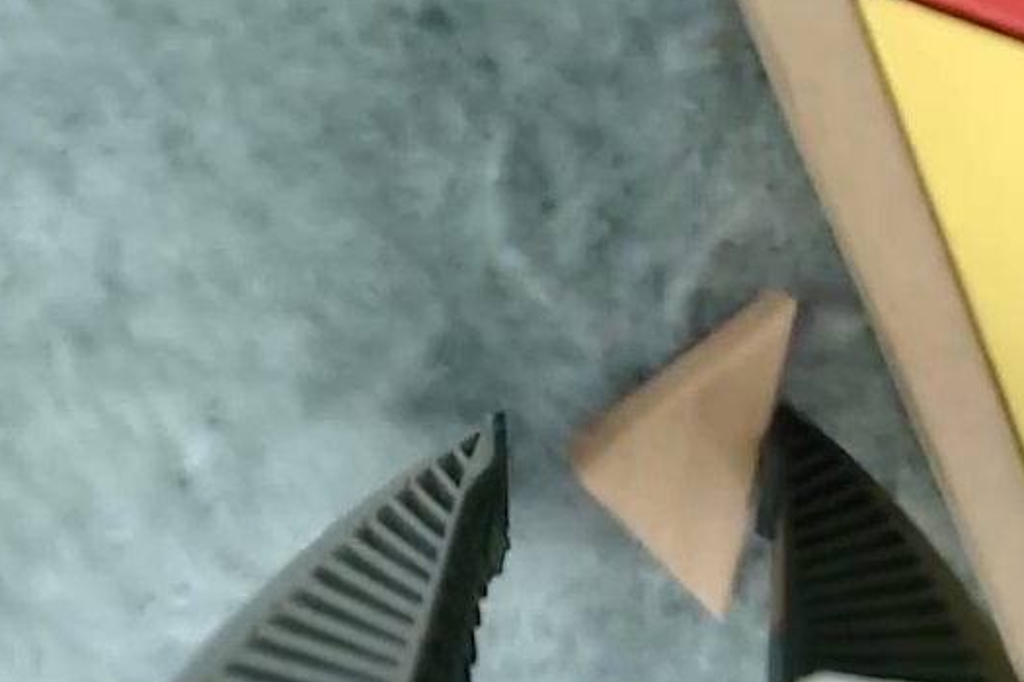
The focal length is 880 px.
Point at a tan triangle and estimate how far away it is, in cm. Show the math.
Location: (687, 451)
Edge pixels: (598, 422), (758, 455)
Span in the image = √((758 - 598)² + (455 - 422)²) = 163 px
Actual span ≈ 2.0 cm
Depth = focal length × actual span / span in the image = 880 × 2.0 / 163 = 10.8 cm
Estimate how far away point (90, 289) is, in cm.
10.7
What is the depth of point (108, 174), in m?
0.10
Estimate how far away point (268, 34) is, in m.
0.10
